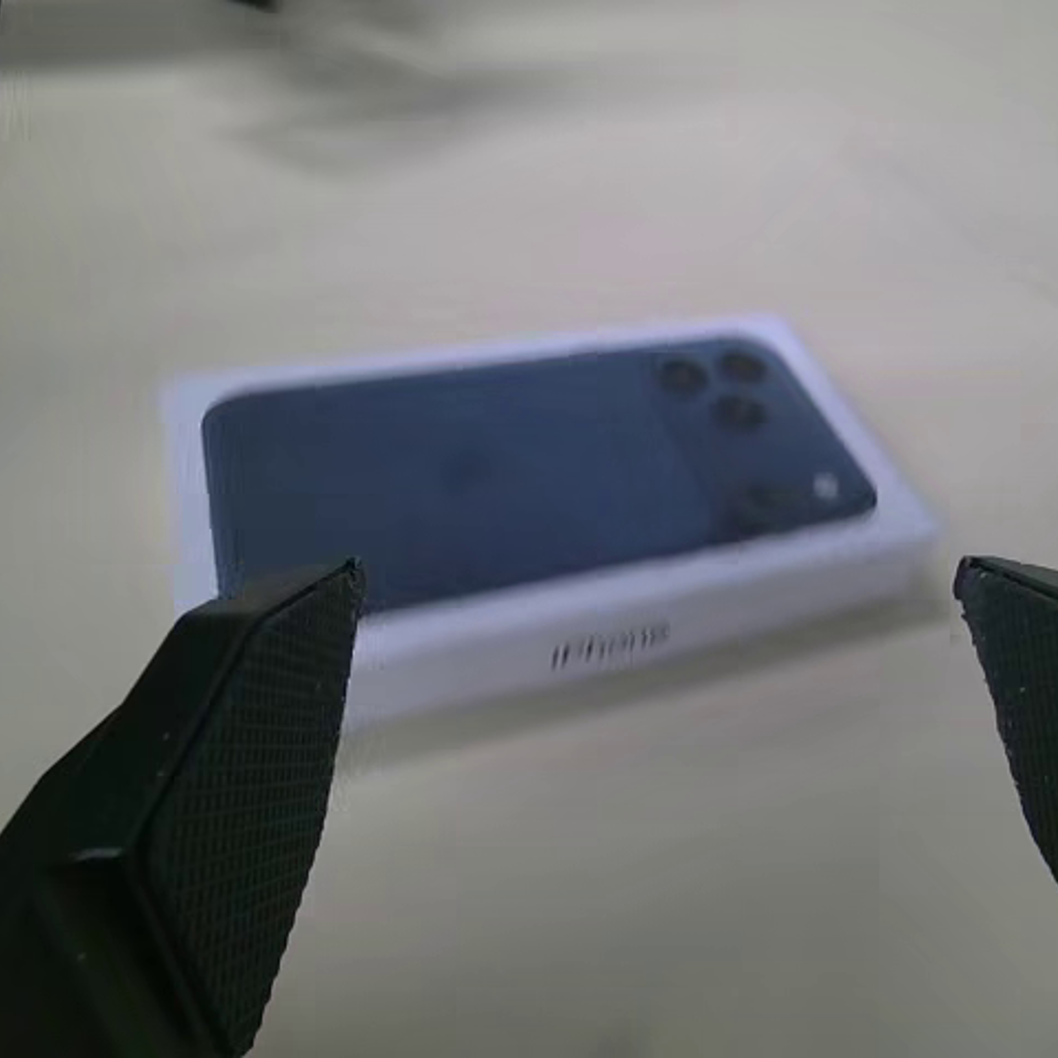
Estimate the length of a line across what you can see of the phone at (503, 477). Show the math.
Actual size ~ 15.8 cm
Edge pixels: (209, 515), (836, 434)
Size in the image = sqrt((836 - 209)**2 + (515 - 434)**2) = 632 px
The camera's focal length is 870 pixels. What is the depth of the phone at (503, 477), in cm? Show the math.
Depth = focal length * actual size / size in the image = 870 * 15.8 / 632 = 21.8 cm
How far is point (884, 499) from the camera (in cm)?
21.9
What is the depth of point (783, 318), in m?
0.299
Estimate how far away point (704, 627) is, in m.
0.200
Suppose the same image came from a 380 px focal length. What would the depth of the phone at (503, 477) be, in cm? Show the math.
Depth = focal length * actual size / size in the image = 380 * 15.8 / 632 = 9.5 cm
